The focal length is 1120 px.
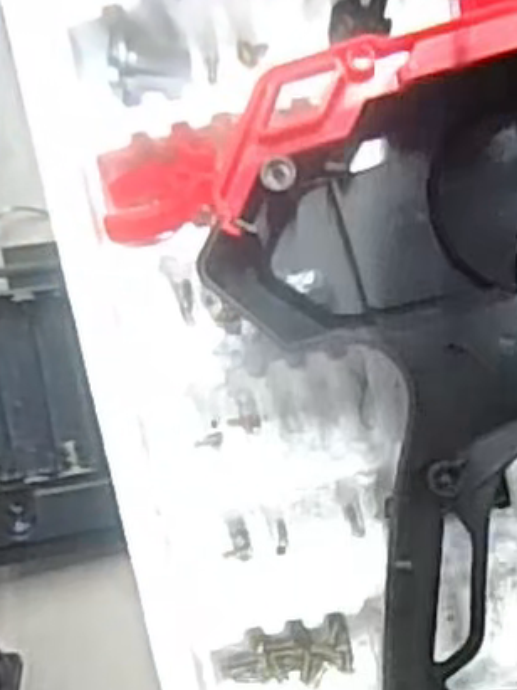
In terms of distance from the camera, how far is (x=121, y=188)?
0.31 m

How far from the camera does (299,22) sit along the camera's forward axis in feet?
1.03

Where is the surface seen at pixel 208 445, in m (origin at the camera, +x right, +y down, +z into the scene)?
(-0.014, 0.028, 0.311)

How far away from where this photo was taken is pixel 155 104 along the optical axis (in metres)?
0.30

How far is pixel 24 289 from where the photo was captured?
0.31 meters

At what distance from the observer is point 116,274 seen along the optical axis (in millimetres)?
294

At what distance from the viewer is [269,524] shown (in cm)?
30.9

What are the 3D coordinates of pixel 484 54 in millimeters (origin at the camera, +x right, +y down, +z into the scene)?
(52, -67, 260)

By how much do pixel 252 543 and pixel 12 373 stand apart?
80 mm

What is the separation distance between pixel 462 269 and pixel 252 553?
98 millimetres

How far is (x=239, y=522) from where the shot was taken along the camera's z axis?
0.31 meters

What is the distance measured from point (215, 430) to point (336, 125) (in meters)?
0.09

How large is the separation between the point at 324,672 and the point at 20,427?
0.11 m

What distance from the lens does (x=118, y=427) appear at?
11.00 inches

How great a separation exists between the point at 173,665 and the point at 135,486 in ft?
0.15

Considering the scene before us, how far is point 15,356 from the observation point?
31.4 cm

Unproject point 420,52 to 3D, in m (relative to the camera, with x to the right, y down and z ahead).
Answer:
(0.038, -0.067, 0.262)
